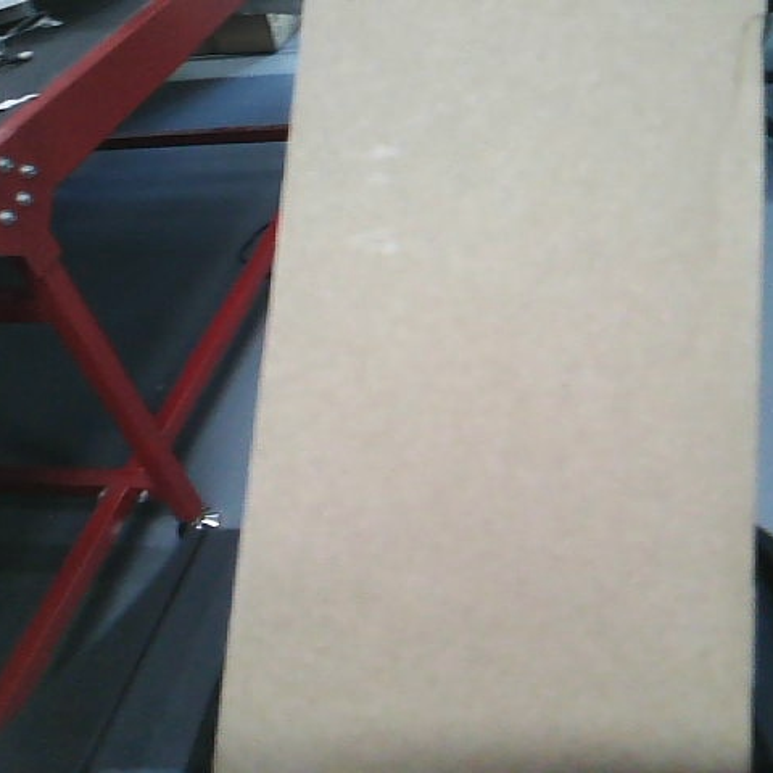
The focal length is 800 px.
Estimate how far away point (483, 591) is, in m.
0.079
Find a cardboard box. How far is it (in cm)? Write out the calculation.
Pixel: (508, 405)
Opposite edges: (259, 381), (758, 392)
Apparent span = √((758 − 259)² + (392 − 381)²) = 499 px
Real span ≈ 5.0 cm
Depth = focal length × real span / apparent span = 800 × 5.0 / 499 = 8.0 cm
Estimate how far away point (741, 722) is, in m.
0.076
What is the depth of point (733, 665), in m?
0.077
